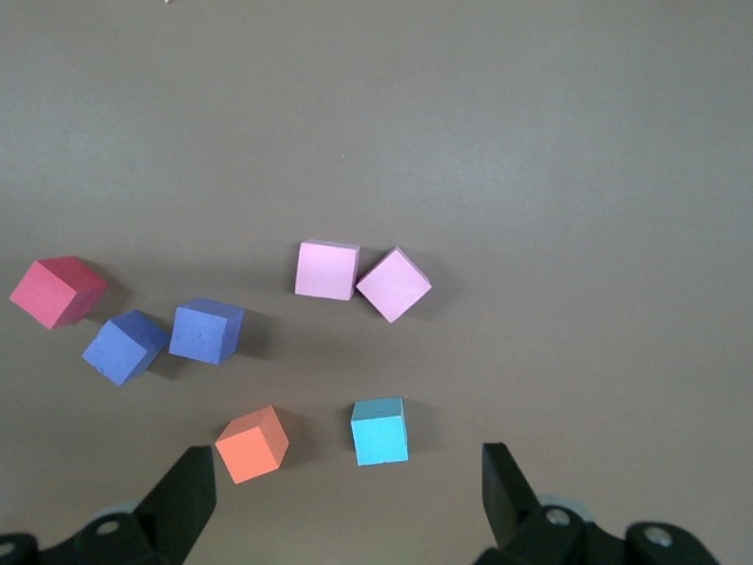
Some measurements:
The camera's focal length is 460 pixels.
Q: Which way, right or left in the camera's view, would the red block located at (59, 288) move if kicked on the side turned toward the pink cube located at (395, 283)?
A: Left.
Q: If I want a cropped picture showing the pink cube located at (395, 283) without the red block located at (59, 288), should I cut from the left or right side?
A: Left.
